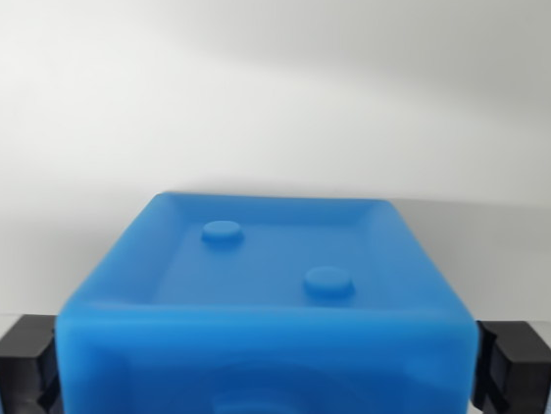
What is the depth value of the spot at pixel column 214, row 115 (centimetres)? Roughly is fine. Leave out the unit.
11
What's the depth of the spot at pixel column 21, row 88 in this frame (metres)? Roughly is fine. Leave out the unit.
0.11
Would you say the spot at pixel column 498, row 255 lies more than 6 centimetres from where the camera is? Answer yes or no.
Yes.
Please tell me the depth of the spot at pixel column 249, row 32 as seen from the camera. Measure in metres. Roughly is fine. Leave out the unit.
0.10
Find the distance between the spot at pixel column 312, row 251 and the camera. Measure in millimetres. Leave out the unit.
88
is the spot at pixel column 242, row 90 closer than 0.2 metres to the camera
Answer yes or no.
Yes.
